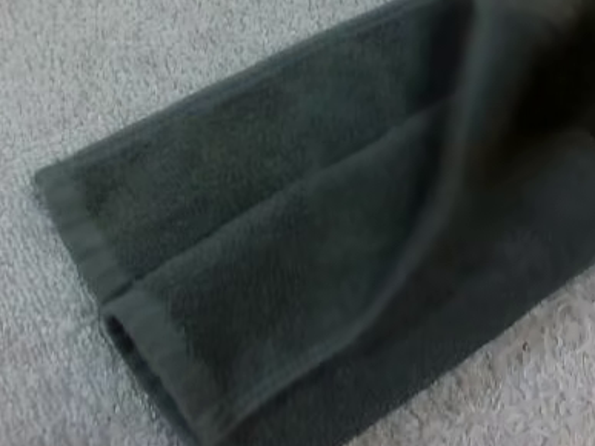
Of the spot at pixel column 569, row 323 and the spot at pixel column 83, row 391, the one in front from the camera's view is the spot at pixel column 83, row 391.
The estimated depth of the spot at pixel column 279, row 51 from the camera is 35.3 centimetres.
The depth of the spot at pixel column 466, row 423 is 33.0 centimetres.
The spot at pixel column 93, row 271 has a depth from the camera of 30.8 centimetres.
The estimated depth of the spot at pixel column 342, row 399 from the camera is 31.7 centimetres.
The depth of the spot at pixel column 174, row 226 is 31.9 centimetres.
